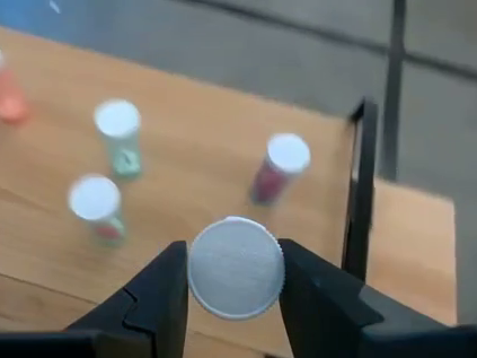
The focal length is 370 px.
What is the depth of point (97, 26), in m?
1.648
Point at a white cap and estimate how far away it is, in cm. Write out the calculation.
Position in the image: (236, 272)
Endpoints: (236, 216), (236, 320)
Apparent size = 320 − 216 = 104 px
Real size ≈ 2.7 cm
Depth = focal length × real size / apparent size = 370 × 2.7 / 104 = 9.6 cm
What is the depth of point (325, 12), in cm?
182.2
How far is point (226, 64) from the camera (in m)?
1.620
